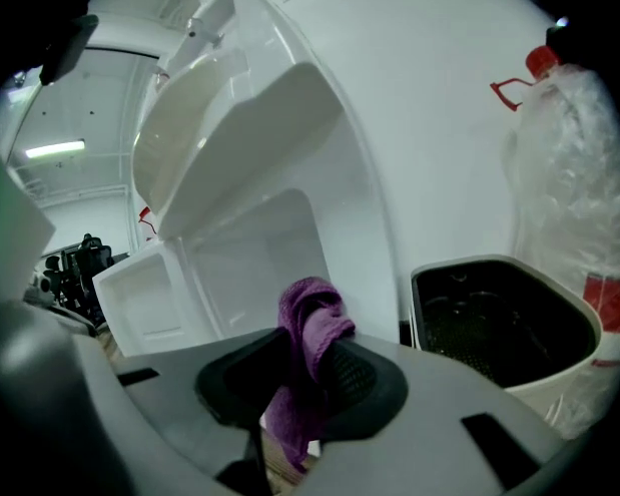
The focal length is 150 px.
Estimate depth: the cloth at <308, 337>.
Approximately 91 mm.

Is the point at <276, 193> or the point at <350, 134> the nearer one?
The point at <350, 134>.

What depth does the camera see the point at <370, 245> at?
Approximately 82 mm.

